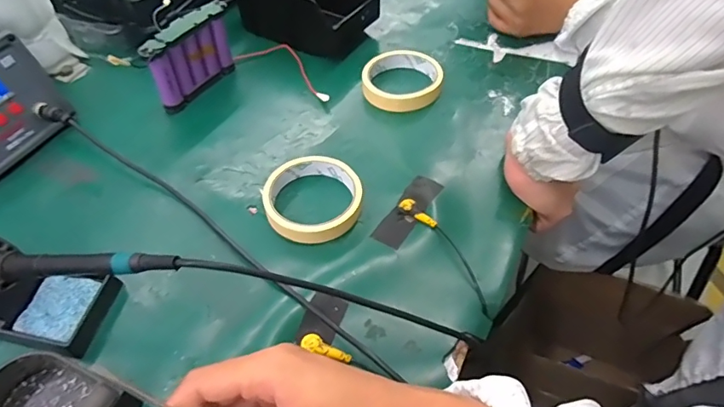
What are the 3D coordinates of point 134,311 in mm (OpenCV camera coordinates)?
(-192, 91, 394)

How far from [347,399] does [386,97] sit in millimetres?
372

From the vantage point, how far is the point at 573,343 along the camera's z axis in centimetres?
110.0

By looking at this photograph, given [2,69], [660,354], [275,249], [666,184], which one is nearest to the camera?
[275,249]

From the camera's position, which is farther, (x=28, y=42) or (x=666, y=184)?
(x=666, y=184)

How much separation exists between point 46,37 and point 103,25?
7.2 cm

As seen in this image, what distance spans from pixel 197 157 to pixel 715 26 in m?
0.431

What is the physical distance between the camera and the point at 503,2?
1.991 ft

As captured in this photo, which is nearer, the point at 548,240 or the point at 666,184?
the point at 666,184

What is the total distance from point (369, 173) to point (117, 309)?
0.257 m

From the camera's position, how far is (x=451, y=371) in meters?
0.359

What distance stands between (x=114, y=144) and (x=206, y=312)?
25.3 cm

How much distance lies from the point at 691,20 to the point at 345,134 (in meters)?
0.306

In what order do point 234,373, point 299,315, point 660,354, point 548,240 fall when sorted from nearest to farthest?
point 234,373 < point 299,315 < point 548,240 < point 660,354

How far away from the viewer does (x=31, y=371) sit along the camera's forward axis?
35.4 cm

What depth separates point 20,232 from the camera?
17.29 inches

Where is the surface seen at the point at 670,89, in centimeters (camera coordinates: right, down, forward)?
(20.1, -7.4, 33.1)

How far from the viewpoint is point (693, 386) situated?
1.534 feet

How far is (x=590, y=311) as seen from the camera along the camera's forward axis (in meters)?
1.035

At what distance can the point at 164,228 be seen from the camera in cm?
44.4

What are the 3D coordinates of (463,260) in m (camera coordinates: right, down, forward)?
(0.085, 0.048, 0.410)

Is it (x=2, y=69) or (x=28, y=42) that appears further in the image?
(x=28, y=42)

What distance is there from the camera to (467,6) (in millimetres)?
696
